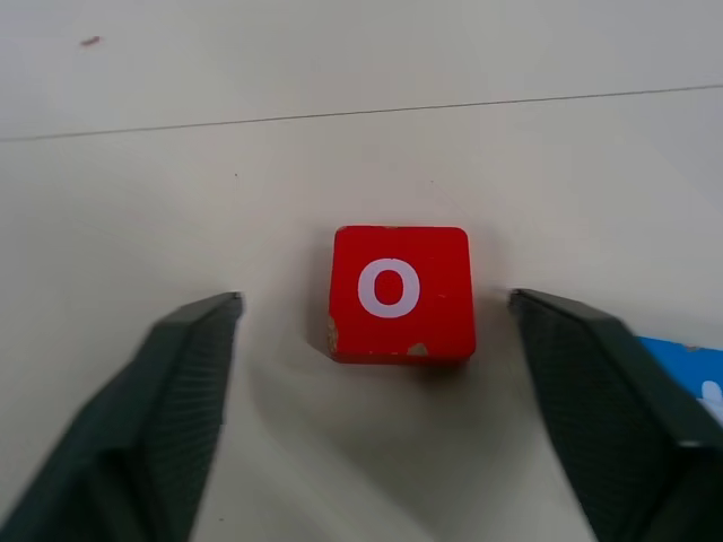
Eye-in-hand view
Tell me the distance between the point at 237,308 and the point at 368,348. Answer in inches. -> 1.1 in
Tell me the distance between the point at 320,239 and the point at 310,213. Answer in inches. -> 0.3 in
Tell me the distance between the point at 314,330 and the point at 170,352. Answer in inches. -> 1.8 in
